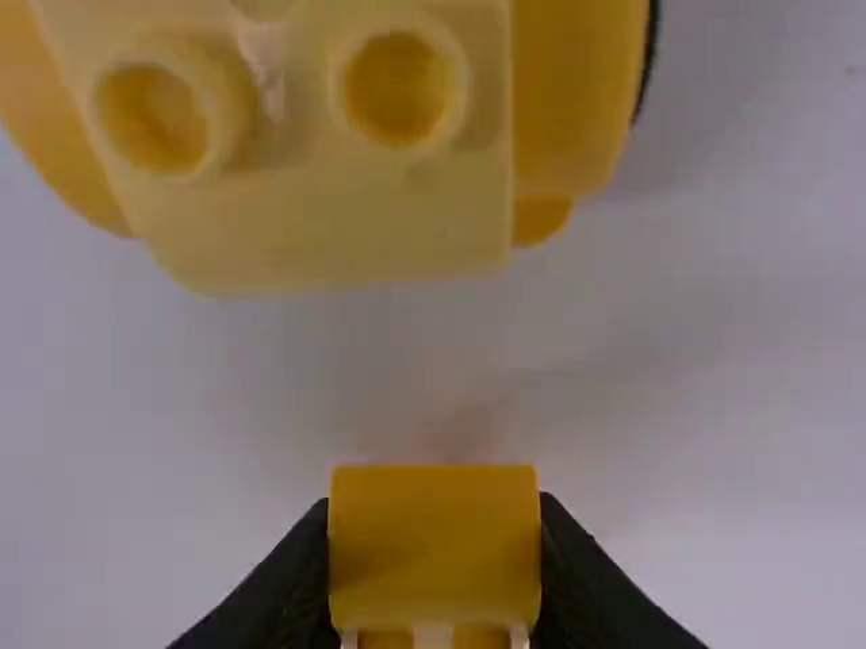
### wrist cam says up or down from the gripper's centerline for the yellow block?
Up.

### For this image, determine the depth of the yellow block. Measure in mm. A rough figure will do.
Approx. 78 millimeters.

